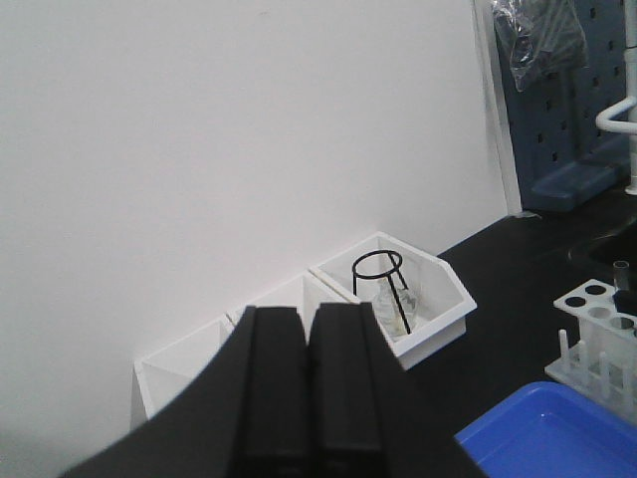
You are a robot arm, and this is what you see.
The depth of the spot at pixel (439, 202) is 96.3 cm.
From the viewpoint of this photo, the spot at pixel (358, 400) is 8.2 cm away.
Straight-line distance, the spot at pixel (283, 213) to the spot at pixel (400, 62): 33.3 cm.
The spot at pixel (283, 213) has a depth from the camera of 81.8 cm.
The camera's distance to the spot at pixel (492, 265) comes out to 90.4 cm.
